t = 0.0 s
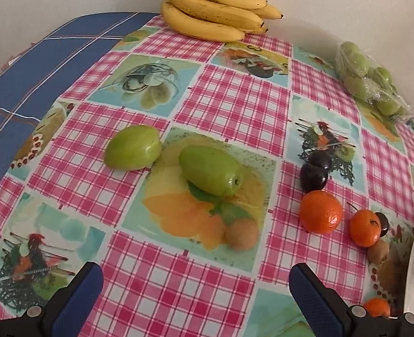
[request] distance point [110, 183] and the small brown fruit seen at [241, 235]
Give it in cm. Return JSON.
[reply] {"answer_cm": 12.5}
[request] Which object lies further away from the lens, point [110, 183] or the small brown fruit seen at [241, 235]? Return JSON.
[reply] {"answer": "point [110, 183]"}
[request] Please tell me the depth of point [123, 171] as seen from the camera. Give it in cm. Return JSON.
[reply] {"answer_cm": 19.6}
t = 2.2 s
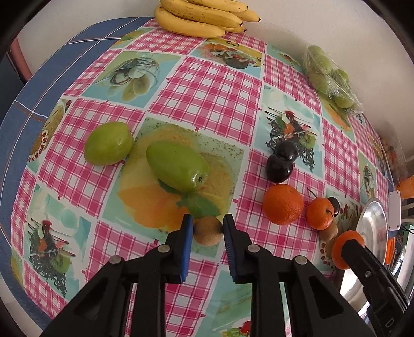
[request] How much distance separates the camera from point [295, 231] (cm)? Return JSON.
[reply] {"answer_cm": 15.4}
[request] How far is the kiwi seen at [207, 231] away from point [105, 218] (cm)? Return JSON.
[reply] {"answer_cm": 9.7}
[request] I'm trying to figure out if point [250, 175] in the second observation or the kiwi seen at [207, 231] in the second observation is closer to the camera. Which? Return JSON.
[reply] {"answer": "kiwi seen at [207, 231] in the second observation"}
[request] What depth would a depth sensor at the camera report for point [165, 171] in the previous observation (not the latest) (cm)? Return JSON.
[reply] {"answer_cm": 20.1}
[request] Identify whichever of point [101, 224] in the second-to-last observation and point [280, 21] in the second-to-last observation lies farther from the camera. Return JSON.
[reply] {"answer": "point [280, 21] in the second-to-last observation"}
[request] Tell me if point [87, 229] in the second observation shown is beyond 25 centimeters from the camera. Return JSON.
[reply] {"answer": false}
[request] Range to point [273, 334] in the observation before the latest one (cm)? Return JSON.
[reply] {"answer_cm": 13.3}
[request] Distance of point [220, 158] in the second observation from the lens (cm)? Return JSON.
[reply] {"answer_cm": 16.0}
